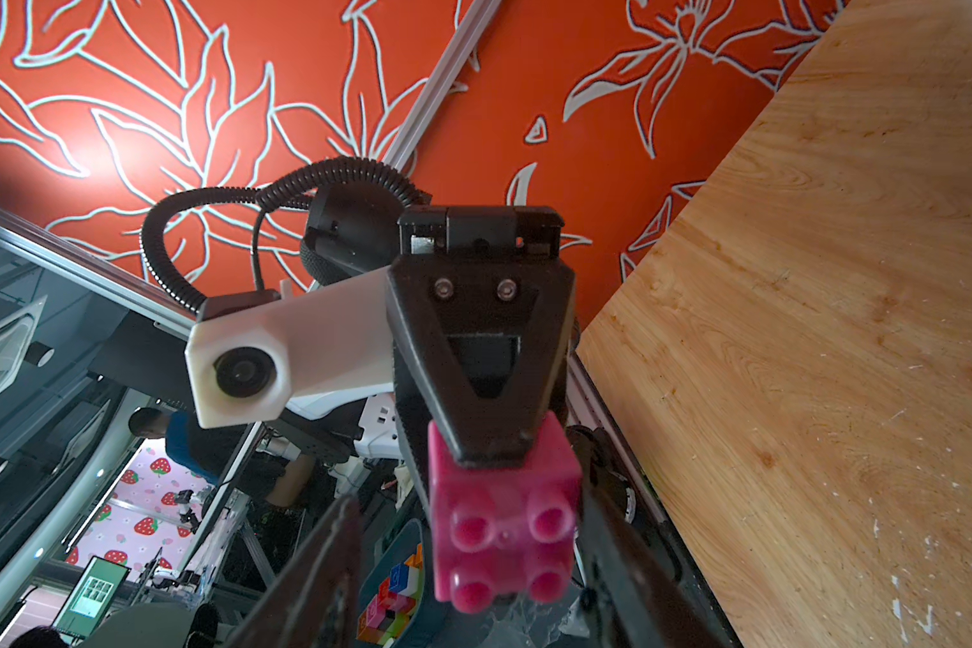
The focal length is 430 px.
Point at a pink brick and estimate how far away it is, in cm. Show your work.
Position in the image: (501, 513)
Opposite edges: (431, 517), (577, 508)
Apparent size = sqrt((577 - 431)^2 + (517 - 508)^2) = 146 px
Actual size: about 3.0 cm
Distance = focal length * actual size / apparent size = 430 * 3.0 / 146 = 8.8 cm
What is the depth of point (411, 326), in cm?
12.4
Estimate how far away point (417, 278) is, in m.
0.143
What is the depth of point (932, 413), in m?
0.333
